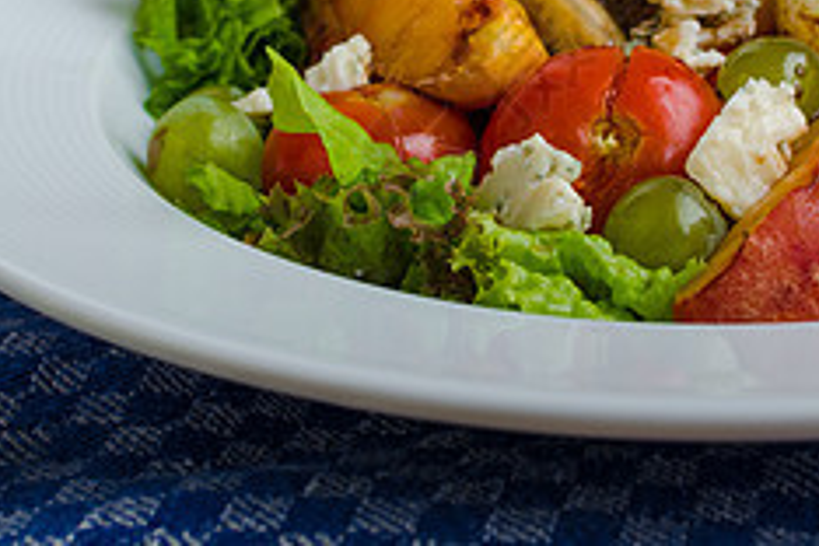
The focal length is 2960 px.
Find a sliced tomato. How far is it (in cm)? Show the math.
Pixel: (607, 117)
Opposite edges: (488, 124), (719, 110)
Size in pixels = sqrt((719 - 488)**2 + (124 - 110)**2) = 231 px
Actual size ~ 4.0 cm
Depth = focal length * actual size / size in pixels = 2960 * 4.0 / 231 = 51.3 cm
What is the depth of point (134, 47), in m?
0.586
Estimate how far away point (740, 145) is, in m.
0.490
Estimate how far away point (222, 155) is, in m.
0.520
